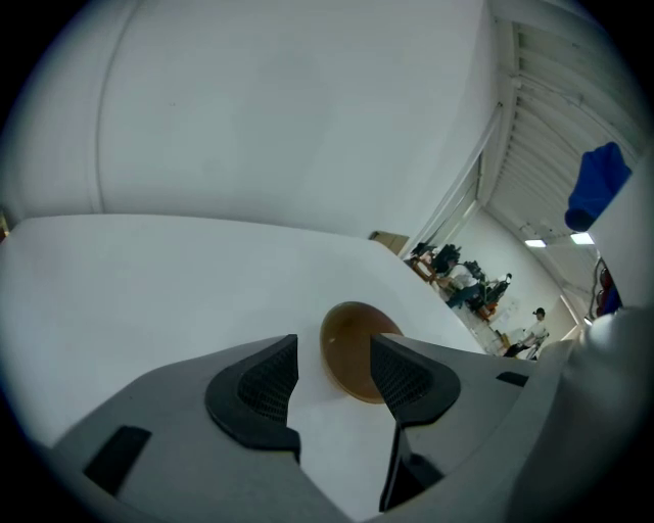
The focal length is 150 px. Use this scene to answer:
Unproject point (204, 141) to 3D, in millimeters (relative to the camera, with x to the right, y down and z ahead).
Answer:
(-252, -239, 212)

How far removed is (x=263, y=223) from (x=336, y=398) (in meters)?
0.458

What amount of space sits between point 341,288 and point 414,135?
2.288 ft

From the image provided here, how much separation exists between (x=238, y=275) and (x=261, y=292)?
45 millimetres

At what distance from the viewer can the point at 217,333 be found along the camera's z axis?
0.139m

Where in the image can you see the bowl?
(349, 352)

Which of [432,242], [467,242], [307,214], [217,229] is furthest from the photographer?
[467,242]

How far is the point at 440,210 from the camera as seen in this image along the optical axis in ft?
4.119

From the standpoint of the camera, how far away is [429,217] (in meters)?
1.287

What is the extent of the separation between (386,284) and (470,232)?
16.449 feet

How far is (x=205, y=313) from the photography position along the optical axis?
14.7 cm

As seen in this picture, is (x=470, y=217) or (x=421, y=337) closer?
(x=421, y=337)

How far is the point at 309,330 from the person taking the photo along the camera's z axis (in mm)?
194

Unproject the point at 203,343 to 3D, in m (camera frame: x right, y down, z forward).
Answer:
(-0.133, 0.089, 0.124)

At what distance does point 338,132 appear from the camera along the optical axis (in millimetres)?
357

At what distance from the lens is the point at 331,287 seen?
0.935 feet

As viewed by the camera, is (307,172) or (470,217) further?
(470,217)

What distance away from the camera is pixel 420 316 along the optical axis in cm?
33.8
